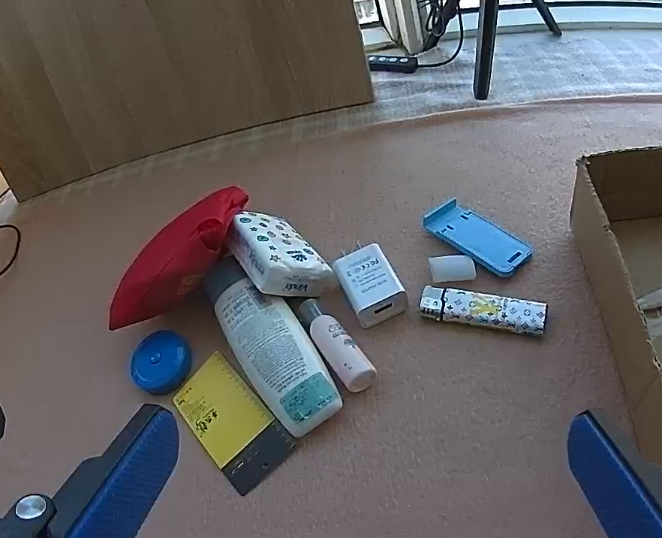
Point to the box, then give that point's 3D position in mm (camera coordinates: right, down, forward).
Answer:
[609, 236], at (150, -18, 218)

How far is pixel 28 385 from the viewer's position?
0.358 metres

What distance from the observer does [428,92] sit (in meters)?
0.463

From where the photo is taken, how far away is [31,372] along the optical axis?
36.7 centimetres

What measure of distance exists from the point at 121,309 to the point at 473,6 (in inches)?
21.69

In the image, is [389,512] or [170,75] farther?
[170,75]

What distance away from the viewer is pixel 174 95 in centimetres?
48.1

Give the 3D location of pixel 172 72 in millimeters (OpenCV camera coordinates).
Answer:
(-180, -217, 463)

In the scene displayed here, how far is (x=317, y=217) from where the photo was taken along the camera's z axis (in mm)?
381

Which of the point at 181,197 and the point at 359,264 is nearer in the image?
the point at 359,264

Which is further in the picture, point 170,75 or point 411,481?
point 170,75

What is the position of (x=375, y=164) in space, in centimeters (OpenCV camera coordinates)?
(3.9, -9.3, 40.3)

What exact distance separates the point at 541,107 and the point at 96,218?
0.492 meters

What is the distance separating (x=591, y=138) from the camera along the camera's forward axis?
35.7cm

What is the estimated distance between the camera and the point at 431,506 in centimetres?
22.2

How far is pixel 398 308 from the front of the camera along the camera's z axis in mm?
300

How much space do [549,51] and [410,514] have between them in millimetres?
513

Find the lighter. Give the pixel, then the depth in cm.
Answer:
(483, 312), 27.5 cm

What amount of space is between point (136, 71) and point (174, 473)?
421mm
